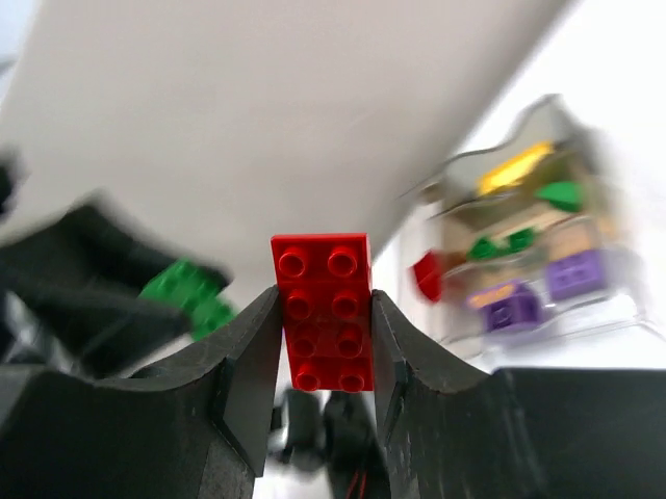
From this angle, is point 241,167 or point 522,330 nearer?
point 522,330

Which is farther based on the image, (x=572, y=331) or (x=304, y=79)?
(x=304, y=79)

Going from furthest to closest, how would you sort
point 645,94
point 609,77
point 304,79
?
1. point 304,79
2. point 609,77
3. point 645,94

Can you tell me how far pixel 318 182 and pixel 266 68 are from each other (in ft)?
0.599

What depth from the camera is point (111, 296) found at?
0.213m

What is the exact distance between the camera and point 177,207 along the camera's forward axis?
1.996 feet

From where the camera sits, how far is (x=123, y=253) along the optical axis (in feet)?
0.825

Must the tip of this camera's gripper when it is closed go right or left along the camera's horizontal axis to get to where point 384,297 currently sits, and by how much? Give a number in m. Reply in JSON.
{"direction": "right", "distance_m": 0.019}

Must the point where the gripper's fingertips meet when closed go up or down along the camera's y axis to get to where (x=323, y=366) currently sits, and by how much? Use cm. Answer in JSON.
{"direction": "down", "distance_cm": 2.4}

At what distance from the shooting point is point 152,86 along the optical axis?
0.522 meters

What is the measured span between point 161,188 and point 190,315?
43.3 cm

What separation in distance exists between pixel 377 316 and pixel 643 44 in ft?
1.679

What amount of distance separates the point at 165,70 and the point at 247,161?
15.7 cm

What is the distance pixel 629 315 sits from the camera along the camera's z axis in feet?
1.123

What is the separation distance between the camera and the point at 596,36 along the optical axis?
49.5 cm

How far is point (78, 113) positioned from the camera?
0.511 metres

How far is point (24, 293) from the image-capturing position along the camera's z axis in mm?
217

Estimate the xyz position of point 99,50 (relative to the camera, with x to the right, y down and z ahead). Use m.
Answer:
(-0.293, -0.237, 0.487)

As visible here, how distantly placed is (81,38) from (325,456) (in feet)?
1.836

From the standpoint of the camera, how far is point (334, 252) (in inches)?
5.08

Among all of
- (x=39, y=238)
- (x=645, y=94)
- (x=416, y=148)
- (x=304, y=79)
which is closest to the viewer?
(x=39, y=238)

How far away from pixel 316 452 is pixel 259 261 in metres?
0.340

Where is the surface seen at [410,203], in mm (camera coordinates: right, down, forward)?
(114, -72, 681)

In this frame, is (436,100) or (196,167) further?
(436,100)

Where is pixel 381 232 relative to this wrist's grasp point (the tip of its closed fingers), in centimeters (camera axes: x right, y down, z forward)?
(7.4, -4.4, 56.8)

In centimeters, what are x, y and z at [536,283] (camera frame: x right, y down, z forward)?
(20.1, 3.8, 42.0)

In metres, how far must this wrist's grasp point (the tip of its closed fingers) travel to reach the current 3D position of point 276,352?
0.030
